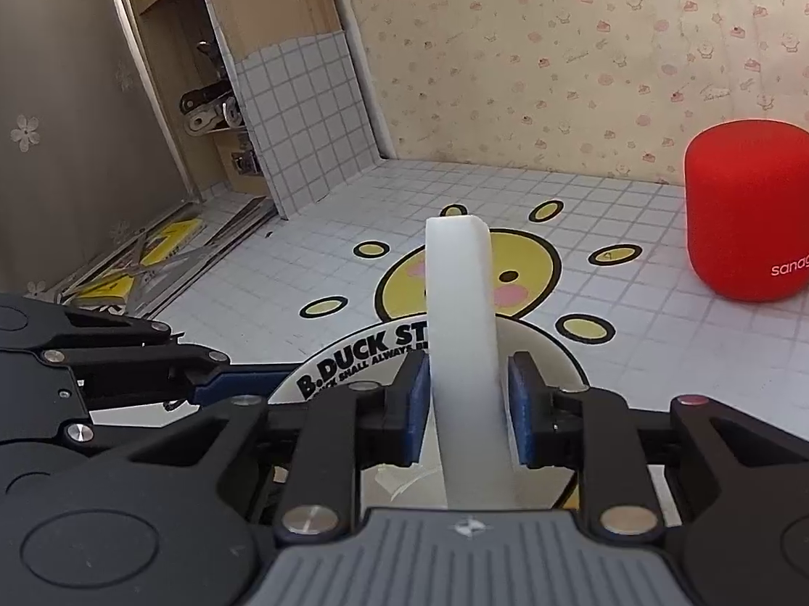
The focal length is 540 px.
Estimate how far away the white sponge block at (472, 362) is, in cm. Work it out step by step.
Real span ≈ 1.5 cm
Edges: (430, 367), (499, 360)
Span in pixels = √((499 - 430)² + (367 - 360)²) = 69 px
Distance = focal length · real span / span in pixels = 540 · 1.5 / 69 = 11.7 cm
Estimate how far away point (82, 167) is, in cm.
49.2
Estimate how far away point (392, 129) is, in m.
0.56
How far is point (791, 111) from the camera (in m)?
0.31
